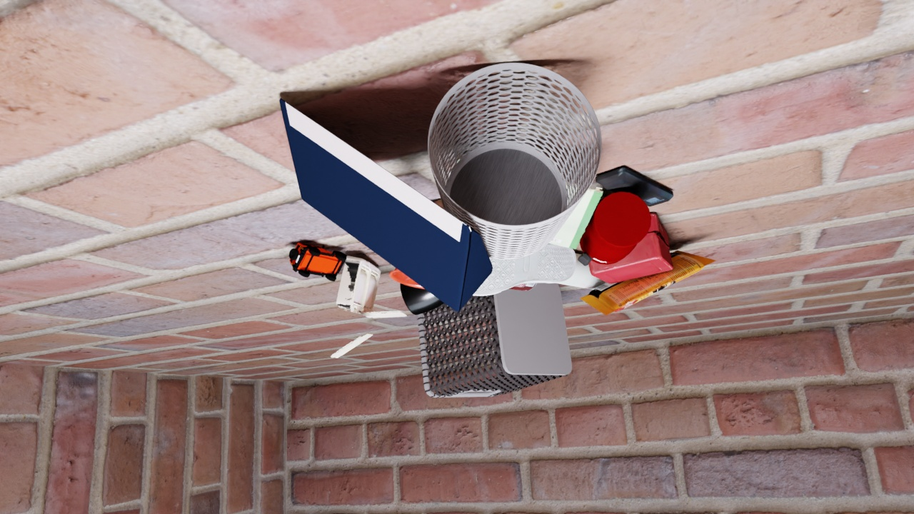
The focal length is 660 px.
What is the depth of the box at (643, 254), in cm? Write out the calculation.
Opposite edges: (593, 275), (661, 222)
Actual size across the view: about 15.1 cm
Apparent size = sqrt((661 - 593)^2 + (275 - 222)^2) = 86 px
Distance from the camera = focal length * actual size / apparent size = 660 * 15.1 / 86 = 115.9 cm
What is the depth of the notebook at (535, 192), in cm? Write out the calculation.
Opposite edges: (461, 167), (587, 224)
Actual size across the view: about 19.0 cm
Apparent size = sqrt((587 - 461)^2 + (224 - 167)^2) = 138 px
Distance from the camera = focal length * actual size / apparent size = 660 * 19.0 / 138 = 90.9 cm
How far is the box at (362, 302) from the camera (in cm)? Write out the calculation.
Opposite edges: (348, 256), (348, 353)
Actual size across the view: about 17.9 cm
Apparent size = 353 - 256 = 97 px
Distance from the camera = focal length * actual size / apparent size = 660 * 17.9 / 97 = 121.8 cm
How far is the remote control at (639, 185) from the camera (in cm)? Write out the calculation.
Opposite edges: (596, 176), (673, 194)
Actual size across the view: about 11.2 cm
Apparent size = sqrt((673 - 596)^2 + (194 - 176)^2) = 79 px
Distance from the camera = focal length * actual size / apparent size = 660 * 11.2 / 79 = 93.6 cm
